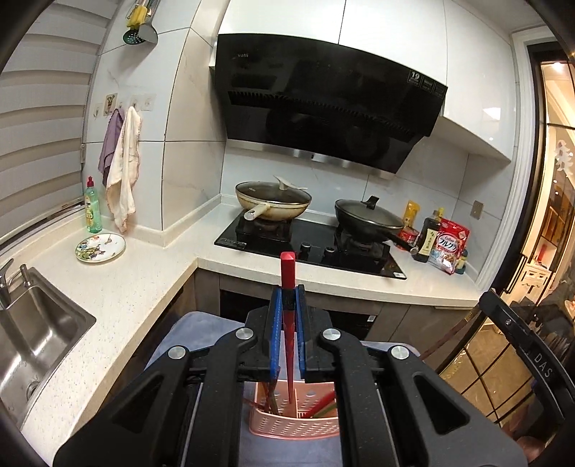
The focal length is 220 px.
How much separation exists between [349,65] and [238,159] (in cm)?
75.0

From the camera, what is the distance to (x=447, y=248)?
90.1 centimetres

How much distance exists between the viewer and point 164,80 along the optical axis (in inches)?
18.87

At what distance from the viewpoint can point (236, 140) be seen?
1034 millimetres

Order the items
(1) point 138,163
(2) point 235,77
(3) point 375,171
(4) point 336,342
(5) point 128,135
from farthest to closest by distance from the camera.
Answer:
(3) point 375,171 > (2) point 235,77 > (1) point 138,163 > (5) point 128,135 > (4) point 336,342

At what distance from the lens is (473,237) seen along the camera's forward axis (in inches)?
36.19

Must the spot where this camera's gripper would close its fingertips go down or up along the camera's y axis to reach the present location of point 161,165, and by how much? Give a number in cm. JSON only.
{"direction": "up", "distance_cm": 24.5}

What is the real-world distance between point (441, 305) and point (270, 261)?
699 mm

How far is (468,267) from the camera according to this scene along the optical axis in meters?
0.91

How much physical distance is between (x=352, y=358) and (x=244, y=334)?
40 millimetres

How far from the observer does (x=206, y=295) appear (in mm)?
758

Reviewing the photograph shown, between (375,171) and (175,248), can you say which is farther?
(375,171)

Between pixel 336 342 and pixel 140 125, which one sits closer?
pixel 336 342

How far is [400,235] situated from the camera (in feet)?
3.44

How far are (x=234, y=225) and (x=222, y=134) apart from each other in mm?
496

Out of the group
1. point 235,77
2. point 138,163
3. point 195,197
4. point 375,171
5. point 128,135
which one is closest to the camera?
point 128,135

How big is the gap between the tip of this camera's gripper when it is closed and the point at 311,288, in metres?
0.58

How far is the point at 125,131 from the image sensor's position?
1.680ft

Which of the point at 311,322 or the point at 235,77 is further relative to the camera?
the point at 235,77

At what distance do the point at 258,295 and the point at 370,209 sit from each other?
1.821ft

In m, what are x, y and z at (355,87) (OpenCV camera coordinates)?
(0.244, -0.526, 0.644)

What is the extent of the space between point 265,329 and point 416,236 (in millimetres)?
1163

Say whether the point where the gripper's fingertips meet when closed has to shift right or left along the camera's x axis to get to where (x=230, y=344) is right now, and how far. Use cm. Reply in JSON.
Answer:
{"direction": "left", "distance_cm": 2.0}

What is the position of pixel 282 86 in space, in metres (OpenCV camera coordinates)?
(-0.021, -0.543, 0.687)

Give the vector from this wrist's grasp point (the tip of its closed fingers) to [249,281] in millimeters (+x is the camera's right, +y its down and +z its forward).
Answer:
(-127, 125, 578)

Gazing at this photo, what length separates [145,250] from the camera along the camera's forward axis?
634 mm

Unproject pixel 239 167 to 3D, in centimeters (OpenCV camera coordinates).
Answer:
(-26.7, -35.8, 114.7)
